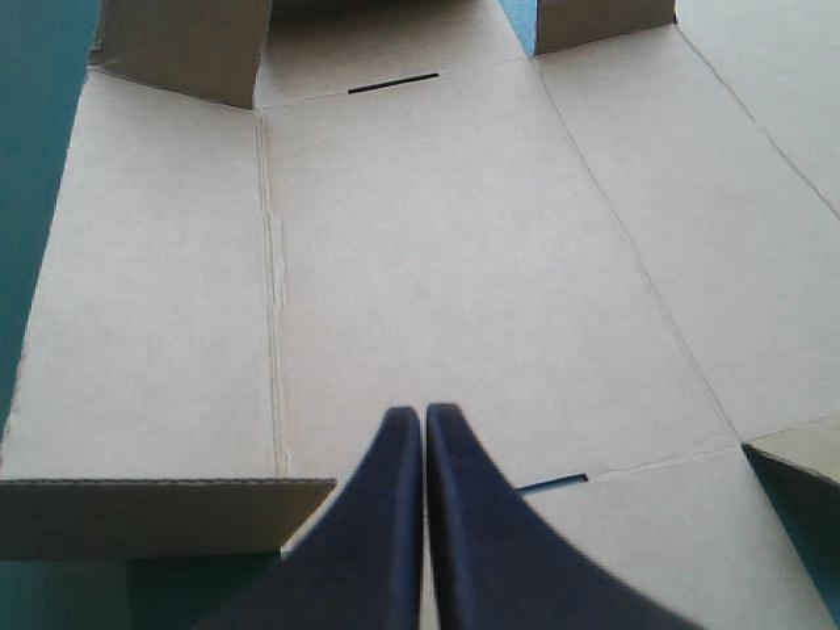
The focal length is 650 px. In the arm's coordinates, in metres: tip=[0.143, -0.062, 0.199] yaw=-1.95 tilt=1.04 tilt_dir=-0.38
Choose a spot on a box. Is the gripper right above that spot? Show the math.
Box: pixel (433, 263)
Where the gripper would land: (422, 617)
Error right in the picture: about 0.009 m
Error up in the picture: about 0.154 m
Picture right, in the arm's axes = (cos(yaw), sin(yaw)) = (cos(-1.95), sin(-1.95)) = (-0.370, -0.929)
Picture up, in the arm's axes = (-sin(yaw), cos(yaw)) = (0.929, -0.370)
Move = error right * picture right + error up * picture up = 0.009 * (-0.370, -0.929) + 0.154 * (0.929, -0.370) = (0.140, -0.065) m
New position = tip + move = (0.143, -0.062) + (0.140, -0.065) = (0.283, -0.127) m
Distance to move = sqrt(0.140^2 + (-0.065)^2) = 0.154 m
Lined up (within 0.02 m)? 0.154 >= 0.02, so no
